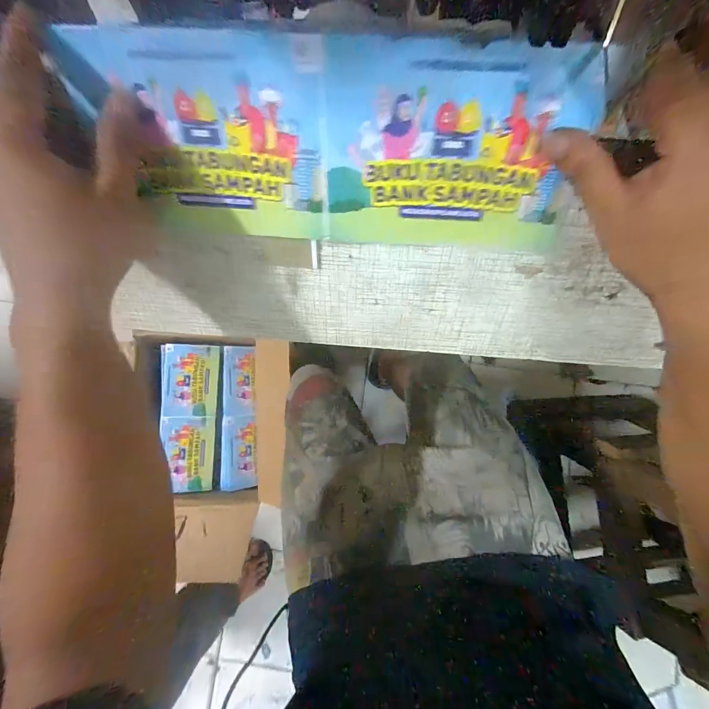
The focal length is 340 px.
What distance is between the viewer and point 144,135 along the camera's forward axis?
214 mm

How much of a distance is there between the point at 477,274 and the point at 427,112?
0.114 m

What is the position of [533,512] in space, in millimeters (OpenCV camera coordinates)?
(204, 180, 391)

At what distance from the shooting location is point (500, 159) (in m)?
0.207

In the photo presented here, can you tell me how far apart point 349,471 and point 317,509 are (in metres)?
0.061

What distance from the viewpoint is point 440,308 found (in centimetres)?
28.2

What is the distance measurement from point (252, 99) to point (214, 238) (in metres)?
0.096

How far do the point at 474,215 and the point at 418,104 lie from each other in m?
0.075

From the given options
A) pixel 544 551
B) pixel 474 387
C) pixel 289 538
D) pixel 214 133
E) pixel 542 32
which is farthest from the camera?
pixel 474 387

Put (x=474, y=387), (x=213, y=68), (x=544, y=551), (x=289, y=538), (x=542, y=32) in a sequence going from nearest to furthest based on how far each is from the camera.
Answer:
(x=542, y=32), (x=213, y=68), (x=544, y=551), (x=289, y=538), (x=474, y=387)

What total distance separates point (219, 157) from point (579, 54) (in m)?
0.206

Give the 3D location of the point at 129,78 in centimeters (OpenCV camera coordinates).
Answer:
(-13.0, -15.9, 19.8)

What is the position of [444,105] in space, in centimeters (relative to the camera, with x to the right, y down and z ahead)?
(5.0, -13.8, 19.1)

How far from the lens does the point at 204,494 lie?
0.711 meters

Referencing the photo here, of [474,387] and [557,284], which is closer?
[557,284]

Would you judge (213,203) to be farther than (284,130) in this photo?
Yes

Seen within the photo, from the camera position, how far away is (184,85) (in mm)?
198

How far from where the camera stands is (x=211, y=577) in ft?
2.100

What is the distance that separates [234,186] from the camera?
231 millimetres

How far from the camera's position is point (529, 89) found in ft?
0.604

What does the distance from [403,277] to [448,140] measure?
94mm

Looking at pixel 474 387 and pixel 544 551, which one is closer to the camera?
pixel 544 551

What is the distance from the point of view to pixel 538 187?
0.216 m
